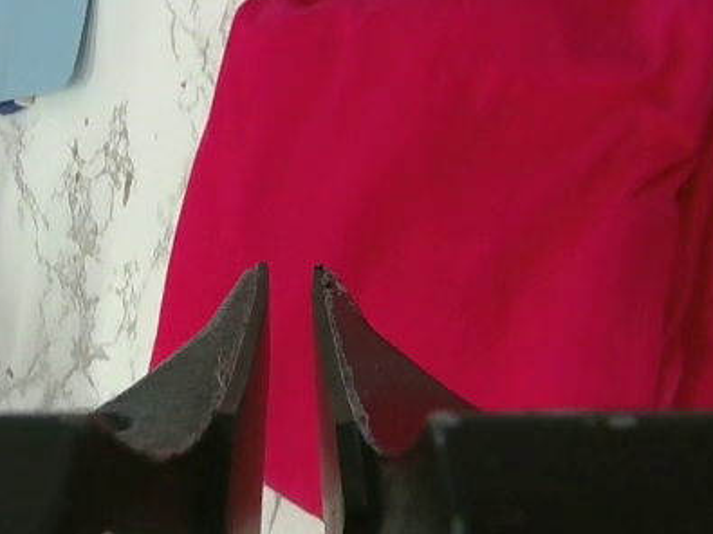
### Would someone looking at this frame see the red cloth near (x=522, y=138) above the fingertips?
yes

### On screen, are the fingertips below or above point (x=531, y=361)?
above

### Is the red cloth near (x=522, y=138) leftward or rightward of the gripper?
right

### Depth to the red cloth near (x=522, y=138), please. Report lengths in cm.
24.0

